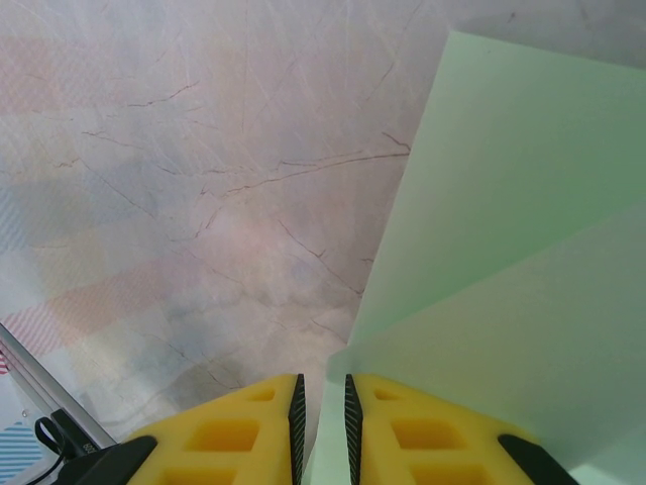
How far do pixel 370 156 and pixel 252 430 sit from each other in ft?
0.198

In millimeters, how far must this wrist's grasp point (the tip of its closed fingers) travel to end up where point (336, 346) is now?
25

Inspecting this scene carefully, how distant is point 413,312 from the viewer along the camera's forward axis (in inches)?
3.47

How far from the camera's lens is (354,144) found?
9.0 centimetres

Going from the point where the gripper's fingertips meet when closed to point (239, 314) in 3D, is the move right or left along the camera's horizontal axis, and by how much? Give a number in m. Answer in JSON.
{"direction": "left", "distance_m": 0.030}

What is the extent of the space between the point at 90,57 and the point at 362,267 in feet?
0.435

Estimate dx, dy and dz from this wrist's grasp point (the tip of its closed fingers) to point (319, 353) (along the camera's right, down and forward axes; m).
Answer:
(-0.001, -0.001, 0.029)

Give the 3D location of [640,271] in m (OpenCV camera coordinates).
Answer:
(0.050, 0.004, 0.061)

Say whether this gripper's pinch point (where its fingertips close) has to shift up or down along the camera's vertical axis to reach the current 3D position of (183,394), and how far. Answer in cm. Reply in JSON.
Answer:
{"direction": "down", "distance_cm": 4.1}

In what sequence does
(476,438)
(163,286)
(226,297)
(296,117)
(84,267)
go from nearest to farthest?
1. (476,438)
2. (296,117)
3. (226,297)
4. (163,286)
5. (84,267)

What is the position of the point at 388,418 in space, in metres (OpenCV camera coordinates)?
(0.012, 0.030, 0.068)

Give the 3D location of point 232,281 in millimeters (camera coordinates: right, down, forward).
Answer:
(-30, 13, 139)

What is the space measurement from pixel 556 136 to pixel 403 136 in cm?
2.9

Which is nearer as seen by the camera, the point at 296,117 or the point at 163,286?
the point at 296,117

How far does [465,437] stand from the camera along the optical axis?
0.205ft

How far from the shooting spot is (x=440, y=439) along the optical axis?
7.0 cm

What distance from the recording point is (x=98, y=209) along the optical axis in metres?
0.189

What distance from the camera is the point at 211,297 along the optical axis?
0.151m

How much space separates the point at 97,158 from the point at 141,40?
0.067m

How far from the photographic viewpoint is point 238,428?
70mm

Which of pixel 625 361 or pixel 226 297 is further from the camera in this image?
pixel 226 297

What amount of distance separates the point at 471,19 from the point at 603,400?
7.0 cm

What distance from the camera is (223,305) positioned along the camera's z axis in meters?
0.148

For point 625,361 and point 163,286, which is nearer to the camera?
point 625,361

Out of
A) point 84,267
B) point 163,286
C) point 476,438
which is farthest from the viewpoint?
point 84,267

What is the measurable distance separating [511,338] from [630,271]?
0.023 m

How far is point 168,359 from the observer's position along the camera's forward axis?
19.6 cm
